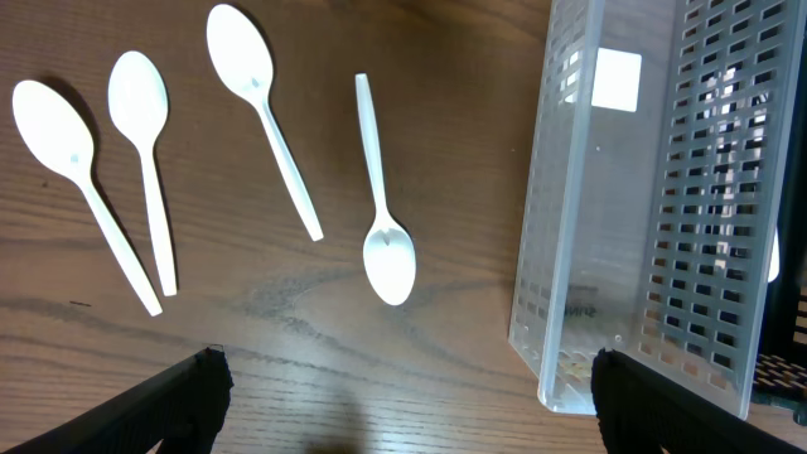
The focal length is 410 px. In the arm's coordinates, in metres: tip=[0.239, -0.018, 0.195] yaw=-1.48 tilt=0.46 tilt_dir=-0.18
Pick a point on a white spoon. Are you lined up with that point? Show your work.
White spoon: pixel (387, 244)
Where the gripper would land: (368, 270)
Gap right in the picture ≈ 0.014 m
Gap up in the picture ≈ 0.020 m
Picture right, in the arm's axes = (cos(yaw), sin(yaw)) = (cos(-1.48), sin(-1.48)) = (0.091, -0.996)
Picture up, in the arm's axes = (-sin(yaw), cos(yaw)) = (0.996, 0.091)
Move = gap right × picture right + gap up × picture up = 0.014 × (0.091, -0.996) + 0.020 × (0.996, 0.091) = (0.021, -0.012) m
Goal = tip + move = (0.239, -0.018) + (0.021, -0.012) = (0.260, -0.030) m
Distance to move = √(0.021² + (-0.012)²) = 0.024 m
Lined up (within 0.02 m)? 0.024 ≥ 0.02, so no
